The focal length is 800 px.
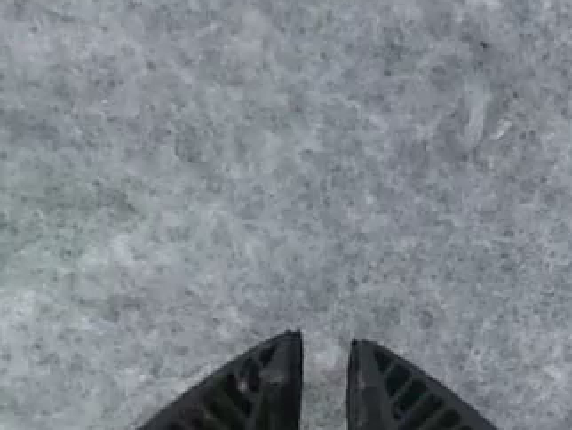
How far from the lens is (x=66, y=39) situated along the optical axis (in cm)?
20.5

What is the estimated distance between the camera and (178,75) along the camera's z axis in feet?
0.67

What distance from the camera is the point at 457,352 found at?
197mm

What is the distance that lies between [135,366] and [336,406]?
4.9 centimetres

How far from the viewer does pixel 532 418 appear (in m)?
0.20

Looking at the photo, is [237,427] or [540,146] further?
[540,146]

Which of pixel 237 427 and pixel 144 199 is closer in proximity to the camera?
pixel 237 427

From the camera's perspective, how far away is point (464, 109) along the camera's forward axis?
0.20m

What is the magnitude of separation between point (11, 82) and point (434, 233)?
0.358 ft

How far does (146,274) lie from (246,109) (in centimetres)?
4.8

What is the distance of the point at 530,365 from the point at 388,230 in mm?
50

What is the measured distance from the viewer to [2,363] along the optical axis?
0.649 ft

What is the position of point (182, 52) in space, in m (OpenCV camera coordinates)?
(-0.025, -0.040, 0.205)

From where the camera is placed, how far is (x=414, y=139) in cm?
20.4

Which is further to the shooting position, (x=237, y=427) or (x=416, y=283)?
(x=416, y=283)

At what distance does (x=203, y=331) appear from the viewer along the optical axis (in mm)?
198

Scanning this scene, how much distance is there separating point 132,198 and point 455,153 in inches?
3.21

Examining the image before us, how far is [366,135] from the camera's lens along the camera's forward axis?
20.4cm

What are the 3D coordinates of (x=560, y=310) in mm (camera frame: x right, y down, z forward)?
(70, 24, 199)

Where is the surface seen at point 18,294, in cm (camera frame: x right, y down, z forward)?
(-6.3, 1.9, 19.9)
